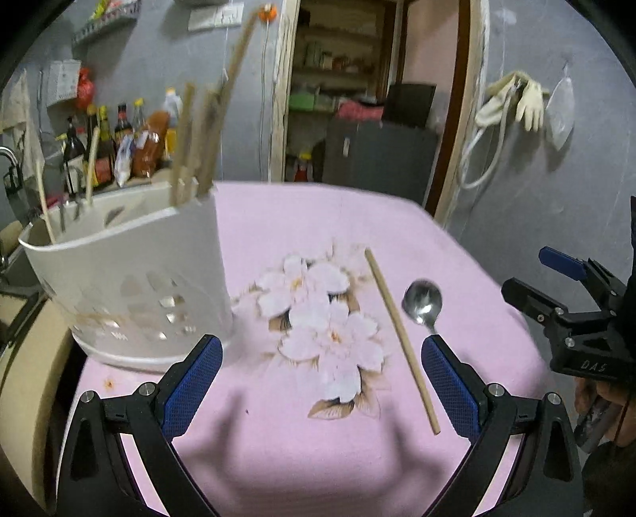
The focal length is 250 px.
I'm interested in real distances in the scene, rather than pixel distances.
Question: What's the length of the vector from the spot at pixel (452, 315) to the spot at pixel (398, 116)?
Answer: 149.0 centimeters

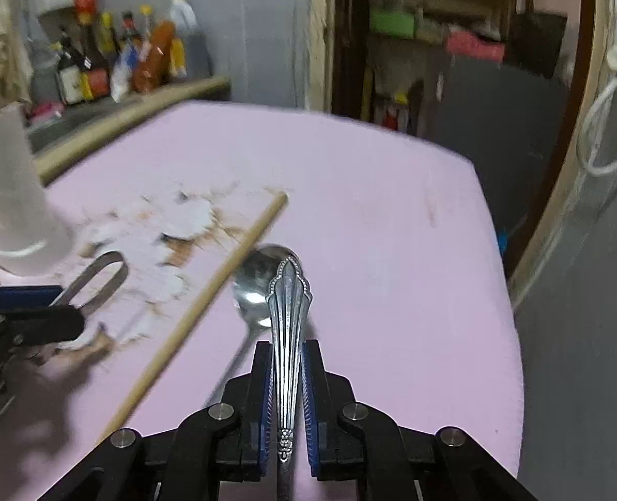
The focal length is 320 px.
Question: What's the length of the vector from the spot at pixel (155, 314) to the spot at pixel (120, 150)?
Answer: 29.9 centimeters

